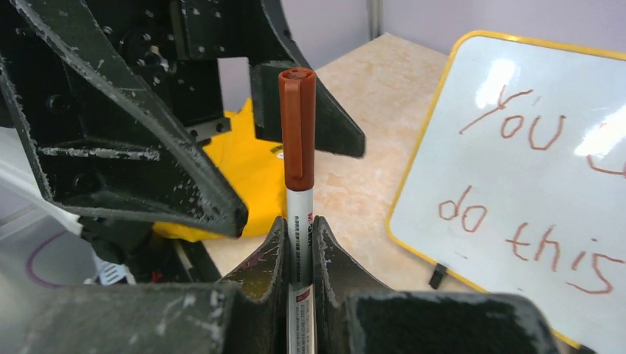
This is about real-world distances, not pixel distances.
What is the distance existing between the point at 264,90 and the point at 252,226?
1.103 feet

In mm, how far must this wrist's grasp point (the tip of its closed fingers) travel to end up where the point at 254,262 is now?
60

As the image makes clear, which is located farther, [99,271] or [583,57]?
[99,271]

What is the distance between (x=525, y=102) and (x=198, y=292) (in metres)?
0.394

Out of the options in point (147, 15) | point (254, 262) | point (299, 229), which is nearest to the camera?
point (254, 262)

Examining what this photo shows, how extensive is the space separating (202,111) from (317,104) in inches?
2.72

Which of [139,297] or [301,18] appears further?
[301,18]

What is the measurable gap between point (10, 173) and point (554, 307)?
62.0 centimetres

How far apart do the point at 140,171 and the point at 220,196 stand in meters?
0.035

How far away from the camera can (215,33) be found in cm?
17.1

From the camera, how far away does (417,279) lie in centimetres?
43.1

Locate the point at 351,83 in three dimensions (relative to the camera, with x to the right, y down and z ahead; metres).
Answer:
(0.091, -0.229, 0.765)

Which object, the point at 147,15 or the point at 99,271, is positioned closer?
the point at 147,15

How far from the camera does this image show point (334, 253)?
99 millimetres

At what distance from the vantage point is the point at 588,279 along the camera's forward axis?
12.50 inches

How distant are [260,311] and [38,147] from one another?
118 millimetres

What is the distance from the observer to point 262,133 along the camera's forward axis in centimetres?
20.4

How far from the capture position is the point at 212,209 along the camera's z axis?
10.1 centimetres

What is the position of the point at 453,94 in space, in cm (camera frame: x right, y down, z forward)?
(16.7, -10.0, 37.7)

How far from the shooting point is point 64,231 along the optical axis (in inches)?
23.10

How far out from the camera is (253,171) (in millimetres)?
543

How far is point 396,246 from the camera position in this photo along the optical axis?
0.469 metres

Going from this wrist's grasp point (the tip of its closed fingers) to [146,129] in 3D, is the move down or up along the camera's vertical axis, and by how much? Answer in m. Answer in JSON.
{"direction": "up", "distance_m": 0.036}

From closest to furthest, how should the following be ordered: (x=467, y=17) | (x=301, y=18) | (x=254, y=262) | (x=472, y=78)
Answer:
(x=254, y=262) < (x=472, y=78) < (x=467, y=17) < (x=301, y=18)

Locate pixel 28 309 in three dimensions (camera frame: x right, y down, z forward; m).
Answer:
(-0.440, 0.201, 0.488)

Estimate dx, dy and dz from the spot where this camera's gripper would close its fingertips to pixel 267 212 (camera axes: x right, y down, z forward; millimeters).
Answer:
(-66, 30, 340)

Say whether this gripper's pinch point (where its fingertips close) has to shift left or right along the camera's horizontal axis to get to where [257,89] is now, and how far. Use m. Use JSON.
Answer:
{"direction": "left", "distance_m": 0.030}
